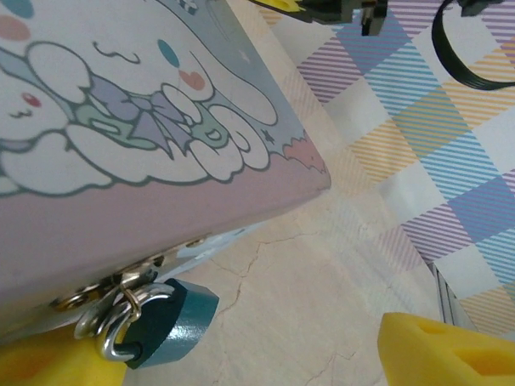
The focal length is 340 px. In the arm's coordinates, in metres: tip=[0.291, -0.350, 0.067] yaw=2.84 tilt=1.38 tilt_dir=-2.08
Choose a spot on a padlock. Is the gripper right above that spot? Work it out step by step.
Padlock: pixel (166, 327)
Where the gripper would land: (150, 379)
Gap right in the picture ≈ -0.022 m, ignoring height (the point only appears right of the landing spot because of the viewpoint)
Gap up in the picture ≈ -0.003 m
Picture right, in the arm's axes = (cos(yaw), sin(yaw)) = (cos(2.84), sin(2.84)) = (-0.955, 0.297)
Picture up, in the arm's axes = (-sin(yaw), cos(yaw)) = (-0.297, -0.955)
Move = gap right × picture right + gap up × picture up = -0.022 × (-0.955, 0.297) + (-0.003) × (-0.297, -0.955) = (0.022, -0.004) m
Goal = tip + move = (0.291, -0.350) + (0.022, -0.004) = (0.313, -0.354) m
Length of the move = √(0.022² + (-0.004)²) = 0.022 m
Lined up (within 0.02 m)? 0.022 ≥ 0.02, so no
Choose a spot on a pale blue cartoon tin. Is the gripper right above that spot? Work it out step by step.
Pale blue cartoon tin: pixel (128, 127)
Where the gripper would land: (150, 379)
Gap right in the picture ≈ -0.058 m
Gap up in the picture ≈ 0.017 m
Picture right, in the arm's axes = (cos(yaw), sin(yaw)) = (cos(2.84), sin(2.84)) = (-0.955, 0.297)
Picture up, in the arm's axes = (-sin(yaw), cos(yaw)) = (-0.297, -0.955)
Move = gap right × picture right + gap up × picture up = -0.058 × (-0.955, 0.297) + 0.017 × (-0.297, -0.955) = (0.050, -0.033) m
Goal = tip + move = (0.291, -0.350) + (0.050, -0.033) = (0.341, -0.383) m
Length of the move = √(0.050² + (-0.033)²) = 0.060 m
Lined up (within 0.02 m)? 0.060 ≥ 0.02, so no
